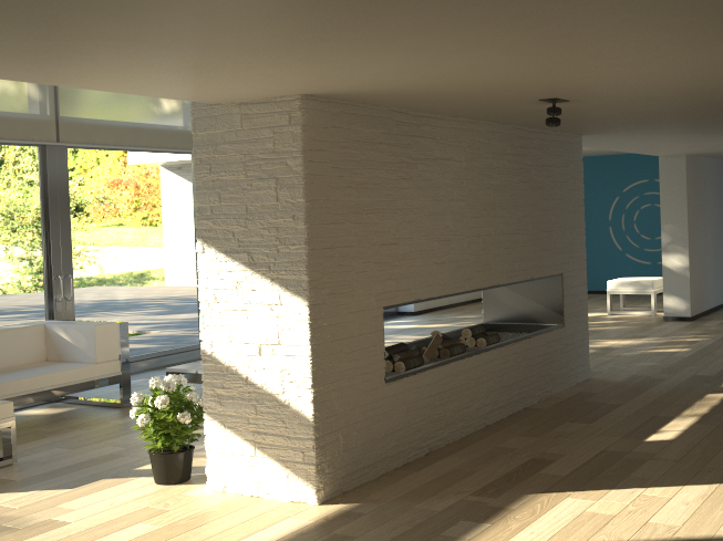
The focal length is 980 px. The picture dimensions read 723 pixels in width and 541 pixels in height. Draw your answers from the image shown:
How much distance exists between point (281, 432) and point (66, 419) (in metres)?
2.93

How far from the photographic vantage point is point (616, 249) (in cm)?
1522

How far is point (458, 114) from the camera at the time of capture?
228 inches

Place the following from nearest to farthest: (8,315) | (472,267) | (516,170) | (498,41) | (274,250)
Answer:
(498,41)
(274,250)
(472,267)
(516,170)
(8,315)

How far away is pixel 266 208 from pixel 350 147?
0.55 metres

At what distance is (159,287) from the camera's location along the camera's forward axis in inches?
376

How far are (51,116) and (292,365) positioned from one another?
465 centimetres

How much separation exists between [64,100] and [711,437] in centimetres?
593

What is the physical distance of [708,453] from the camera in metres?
5.31

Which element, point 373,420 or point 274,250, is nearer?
point 274,250

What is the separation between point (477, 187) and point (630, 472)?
2.06 meters

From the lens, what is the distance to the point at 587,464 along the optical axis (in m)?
5.21

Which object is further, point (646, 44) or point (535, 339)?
point (535, 339)

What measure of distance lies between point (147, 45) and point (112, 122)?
19.5 ft

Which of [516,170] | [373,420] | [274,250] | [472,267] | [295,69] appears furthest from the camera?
[516,170]

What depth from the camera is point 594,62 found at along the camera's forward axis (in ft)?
12.8

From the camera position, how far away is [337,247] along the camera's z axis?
4.88 meters

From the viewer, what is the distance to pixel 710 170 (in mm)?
12154

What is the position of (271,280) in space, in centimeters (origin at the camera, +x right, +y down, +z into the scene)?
(-43, 5, 479)

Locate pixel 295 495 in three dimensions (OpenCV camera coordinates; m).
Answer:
(-0.32, 1.08, 4.80)

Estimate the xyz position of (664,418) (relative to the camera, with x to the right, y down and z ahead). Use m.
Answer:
(1.94, 0.95, 6.21)

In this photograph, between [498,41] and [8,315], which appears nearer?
[498,41]

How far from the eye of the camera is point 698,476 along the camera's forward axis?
486 cm
